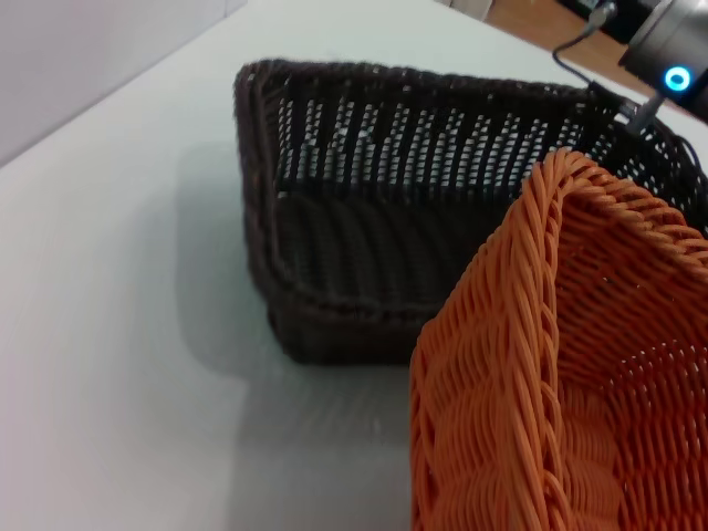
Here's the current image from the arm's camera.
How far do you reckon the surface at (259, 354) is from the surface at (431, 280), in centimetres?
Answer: 15.3cm
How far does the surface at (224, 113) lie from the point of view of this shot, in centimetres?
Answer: 62.4cm
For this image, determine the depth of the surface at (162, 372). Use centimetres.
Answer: 43.5cm
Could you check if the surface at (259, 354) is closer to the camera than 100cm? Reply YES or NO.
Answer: YES
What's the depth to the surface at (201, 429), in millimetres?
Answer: 415mm
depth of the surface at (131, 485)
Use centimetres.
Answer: 38.4cm
